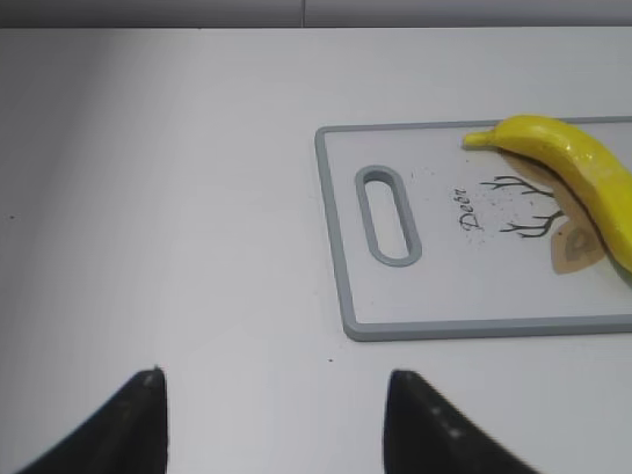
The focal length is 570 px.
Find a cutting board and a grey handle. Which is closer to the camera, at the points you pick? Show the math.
Cutting board: at (456, 242), depth ≈ 44.1 cm
Grey handle: at (369, 174), depth ≈ 49.3 cm
Compare the depths: 44.1 < 49.3
Answer: cutting board
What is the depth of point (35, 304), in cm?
41.4
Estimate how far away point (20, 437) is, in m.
0.351
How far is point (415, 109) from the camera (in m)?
0.557
